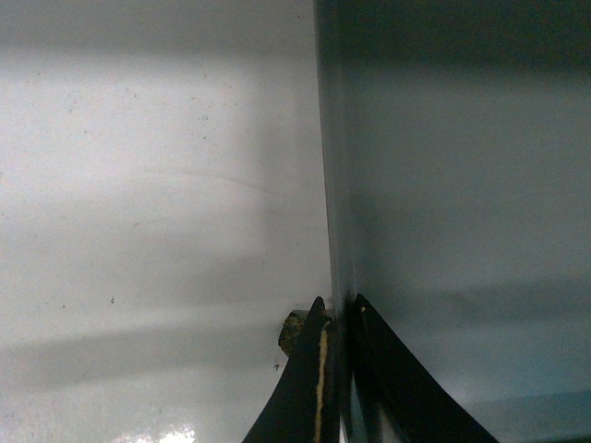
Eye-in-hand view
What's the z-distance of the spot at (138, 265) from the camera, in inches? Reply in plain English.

The spot at (138, 265) has a depth from the camera of 3.9 inches.

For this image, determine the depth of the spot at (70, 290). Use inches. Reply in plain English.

Judging by eye, the spot at (70, 290) is 3.8 inches from the camera.

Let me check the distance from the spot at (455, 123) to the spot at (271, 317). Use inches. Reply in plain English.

Measured in 3D, the distance from the spot at (455, 123) to the spot at (271, 317) is 3.2 inches.

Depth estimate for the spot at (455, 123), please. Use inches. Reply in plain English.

The distance from the camera to the spot at (455, 123) is 4.5 inches.

